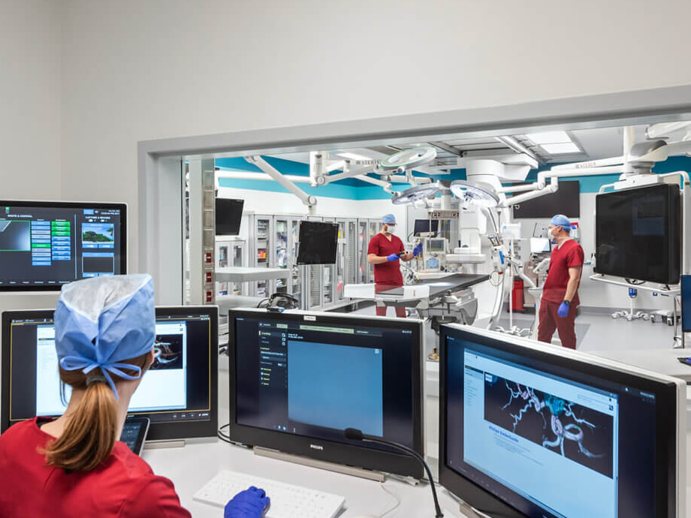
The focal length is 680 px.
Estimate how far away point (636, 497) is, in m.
1.134
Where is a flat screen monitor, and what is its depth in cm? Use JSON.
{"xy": [570, 462], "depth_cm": 127.2}
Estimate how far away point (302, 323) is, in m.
1.822
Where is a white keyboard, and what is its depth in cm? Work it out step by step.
Pixel: (279, 499)
Edges: (202, 486), (338, 513)
Size in the image = √((338 - 202)² + (513 - 486)²) = 139 px
Physical size ≈ 32.1 cm
Distance from the camera = focal length × physical size / size in the image = 680 × 32.1 / 139 = 157.0 cm
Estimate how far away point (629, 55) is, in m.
1.785
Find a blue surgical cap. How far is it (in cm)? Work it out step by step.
Pixel: (105, 324)
Edges: (71, 370), (143, 275)
Size in the image = √((143 - 71)² + (370 - 275)²) = 119 px
Physical size ≈ 20.7 cm
Distance from the camera = focal length × physical size / size in the image = 680 × 20.7 / 119 = 118.3 cm
